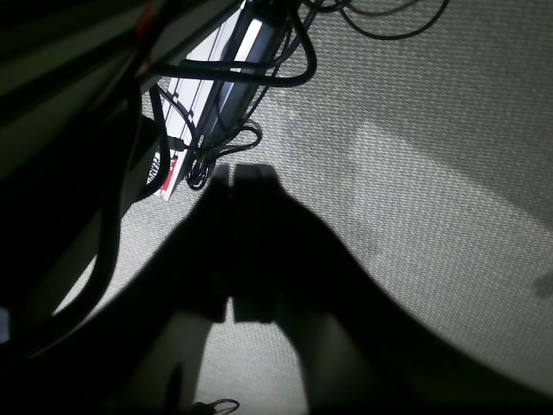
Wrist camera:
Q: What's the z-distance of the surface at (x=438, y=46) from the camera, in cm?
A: 54.1 centimetres
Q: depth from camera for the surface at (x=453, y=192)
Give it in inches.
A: 27.0 inches
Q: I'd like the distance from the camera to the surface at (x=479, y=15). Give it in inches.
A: 20.2 inches
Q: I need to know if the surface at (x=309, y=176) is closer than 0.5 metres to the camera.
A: no
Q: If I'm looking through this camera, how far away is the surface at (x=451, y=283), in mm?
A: 828 millimetres
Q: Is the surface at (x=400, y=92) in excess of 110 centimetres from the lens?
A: no
